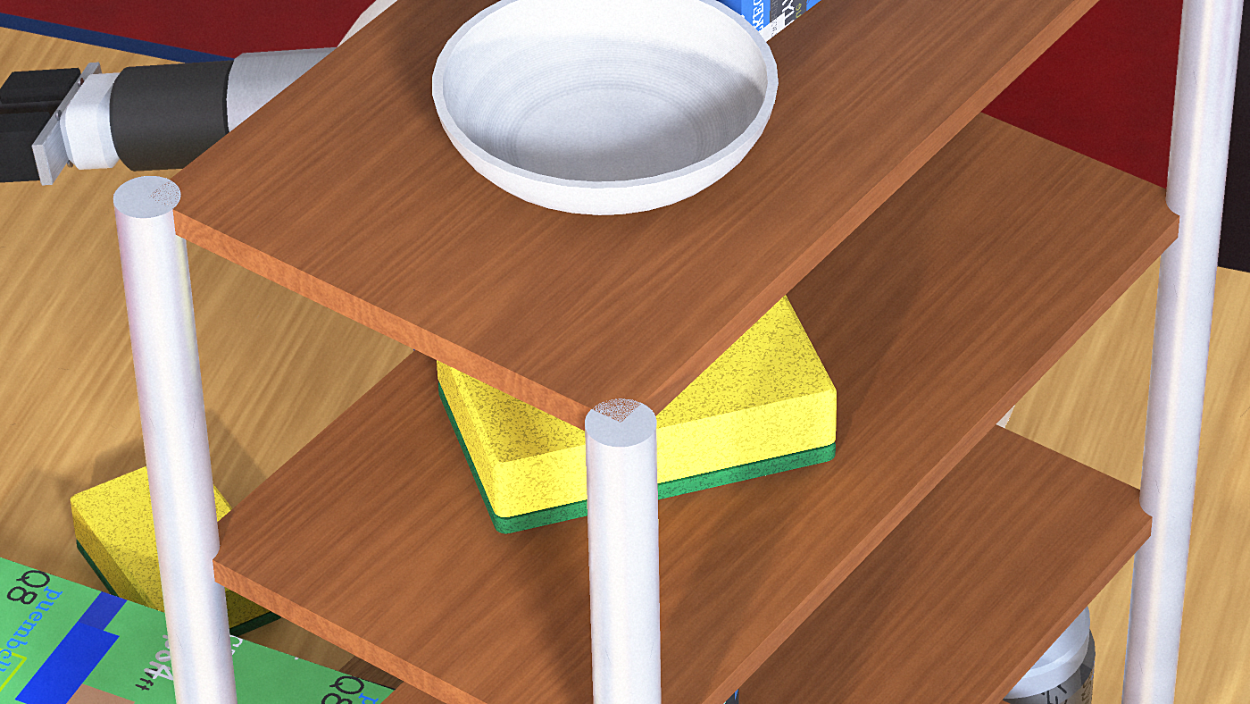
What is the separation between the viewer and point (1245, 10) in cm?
295.8

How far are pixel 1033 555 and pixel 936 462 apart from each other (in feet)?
0.585

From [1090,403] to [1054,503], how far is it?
0.477 meters

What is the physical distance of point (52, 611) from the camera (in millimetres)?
1793

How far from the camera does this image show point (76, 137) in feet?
6.302

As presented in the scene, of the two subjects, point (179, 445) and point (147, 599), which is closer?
point (179, 445)

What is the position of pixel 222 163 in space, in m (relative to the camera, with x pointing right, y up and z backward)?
(-0.117, 0.055, -1.213)

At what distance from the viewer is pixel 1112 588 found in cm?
188.2

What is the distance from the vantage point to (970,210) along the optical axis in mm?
1411

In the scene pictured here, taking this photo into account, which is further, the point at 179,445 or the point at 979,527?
the point at 979,527

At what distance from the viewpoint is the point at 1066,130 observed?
365.4cm

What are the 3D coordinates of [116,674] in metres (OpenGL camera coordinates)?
(-0.215, -0.136, -1.764)

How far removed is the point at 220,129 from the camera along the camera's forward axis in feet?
6.249

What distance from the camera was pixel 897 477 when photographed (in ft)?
4.304

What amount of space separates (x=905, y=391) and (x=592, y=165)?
0.603 ft

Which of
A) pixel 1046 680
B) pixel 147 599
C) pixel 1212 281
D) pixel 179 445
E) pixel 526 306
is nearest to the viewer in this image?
pixel 526 306

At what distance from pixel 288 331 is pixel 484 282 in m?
0.864
